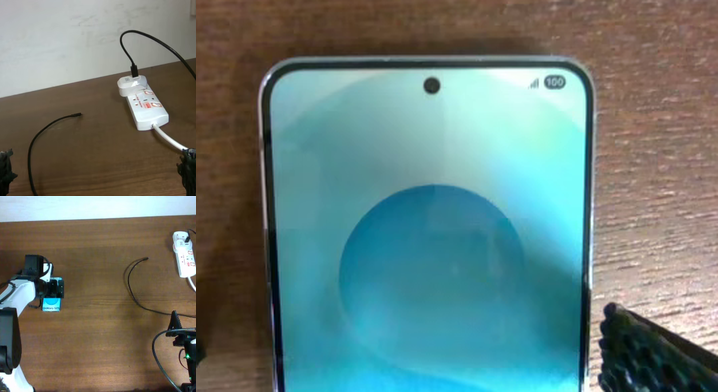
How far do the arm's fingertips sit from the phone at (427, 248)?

2.1 centimeters.

